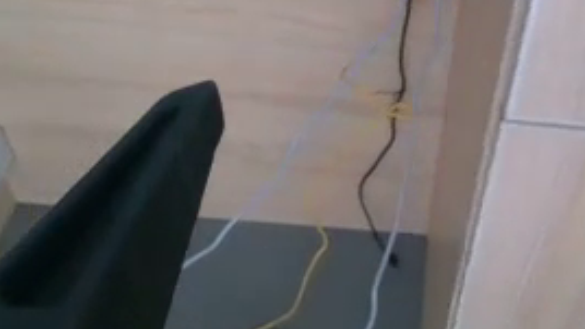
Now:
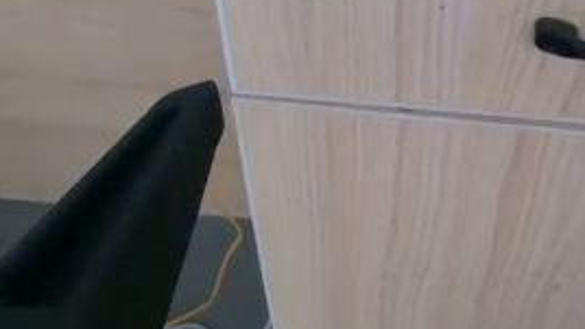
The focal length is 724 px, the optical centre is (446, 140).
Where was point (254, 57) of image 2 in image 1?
[543, 84]
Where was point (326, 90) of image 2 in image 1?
out of view
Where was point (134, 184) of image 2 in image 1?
on the gripper
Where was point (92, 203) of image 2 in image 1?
on the gripper
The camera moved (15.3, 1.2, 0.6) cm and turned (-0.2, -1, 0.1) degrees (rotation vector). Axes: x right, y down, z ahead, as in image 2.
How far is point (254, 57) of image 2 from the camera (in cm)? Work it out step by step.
Same point in image 1: (543, 84)
Lens distortion: small
Without the rotation = (543, 84) rotated by (0.2, 1, -0.1) degrees = (556, 81)
Parallax in x = 556 - 254 = 302 px
Pixels from centre = 556 - 446 = 110 px
Depth = (focal length * move right - pixels from centre * move ahead) / parallax = (724 * 15.3 - 110 * 0.6) / 302 = (11077.2 - 66) / 302 = 11011.2 / 302 = 36.5 cm
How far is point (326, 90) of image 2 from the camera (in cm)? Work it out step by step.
Same point in image 1: out of view, so can't triangulate
Estimated depth ≈ 37.9 cm
